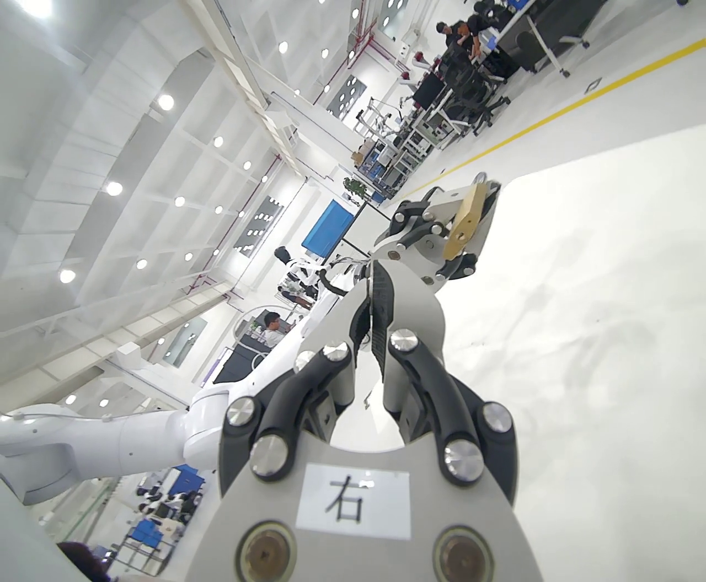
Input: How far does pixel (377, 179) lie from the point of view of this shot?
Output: Looks like 551 centimeters.
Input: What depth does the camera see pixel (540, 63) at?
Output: Roughly 309 centimeters from the viewpoint.
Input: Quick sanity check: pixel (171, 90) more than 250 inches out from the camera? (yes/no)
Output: no
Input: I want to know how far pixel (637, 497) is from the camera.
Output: The camera is 16 centimeters from pixel (637, 497).
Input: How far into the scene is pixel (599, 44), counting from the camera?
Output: Somewhere near 205 centimeters.
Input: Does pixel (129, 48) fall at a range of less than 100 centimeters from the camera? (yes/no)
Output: no
